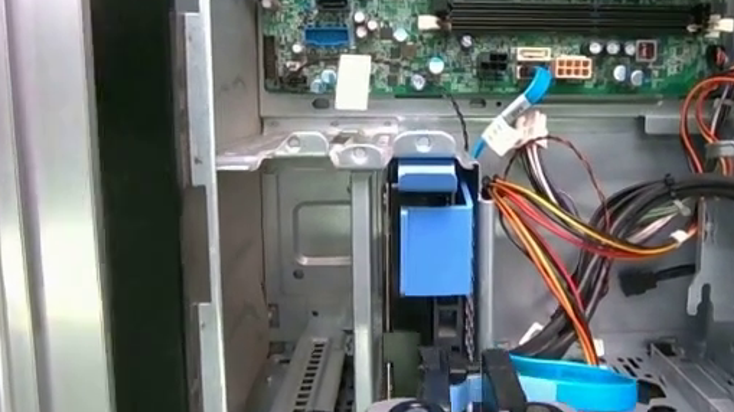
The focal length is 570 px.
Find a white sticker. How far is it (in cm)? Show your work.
Position in the image: (352, 87)
Opposite edges: (351, 109), (355, 54)
Apparent span = √((355 - 351)² + (109 - 54)²) = 55 px
Real span ≈ 2.4 cm
Distance = focal length × real span / apparent span = 570 × 2.4 / 55 = 24.9 cm
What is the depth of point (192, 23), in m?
0.144
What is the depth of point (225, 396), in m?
0.157
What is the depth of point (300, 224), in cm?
31.8
